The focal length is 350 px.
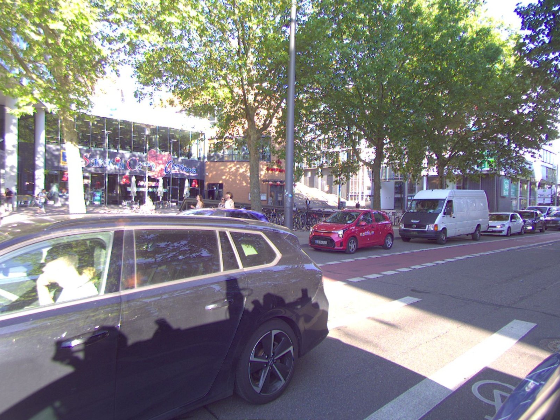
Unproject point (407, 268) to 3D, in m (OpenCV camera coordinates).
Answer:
(3.15, 1.41, 8.90)

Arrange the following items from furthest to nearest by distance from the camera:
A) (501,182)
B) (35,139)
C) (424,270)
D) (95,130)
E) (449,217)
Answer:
1. (501,182)
2. (95,130)
3. (35,139)
4. (449,217)
5. (424,270)

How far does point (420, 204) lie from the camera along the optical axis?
17.7m

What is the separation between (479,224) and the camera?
761 inches

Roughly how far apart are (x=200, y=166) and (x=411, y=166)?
25737 millimetres

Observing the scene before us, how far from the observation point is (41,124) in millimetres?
32512

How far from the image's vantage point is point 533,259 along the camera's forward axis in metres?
11.0

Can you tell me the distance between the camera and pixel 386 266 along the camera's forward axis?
29.9ft

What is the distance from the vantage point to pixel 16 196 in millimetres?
29886

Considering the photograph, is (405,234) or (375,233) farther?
(405,234)

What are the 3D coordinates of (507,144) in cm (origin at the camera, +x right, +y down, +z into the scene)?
(1815, -504, 2910)

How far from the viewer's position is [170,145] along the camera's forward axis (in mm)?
41412

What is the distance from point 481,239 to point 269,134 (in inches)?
464

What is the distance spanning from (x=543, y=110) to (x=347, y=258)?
86.9 ft

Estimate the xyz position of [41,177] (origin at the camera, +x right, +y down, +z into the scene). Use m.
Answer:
(-23.51, -3.03, 32.63)

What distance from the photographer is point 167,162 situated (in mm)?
42462

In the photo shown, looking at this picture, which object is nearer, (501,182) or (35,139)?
(35,139)

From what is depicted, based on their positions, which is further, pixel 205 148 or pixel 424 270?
pixel 205 148

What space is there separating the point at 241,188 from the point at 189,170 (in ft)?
23.1

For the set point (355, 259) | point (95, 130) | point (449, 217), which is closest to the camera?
point (355, 259)

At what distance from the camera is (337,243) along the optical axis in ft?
37.8

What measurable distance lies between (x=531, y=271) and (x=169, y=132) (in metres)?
45.0

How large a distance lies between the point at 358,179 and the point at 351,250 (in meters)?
64.1
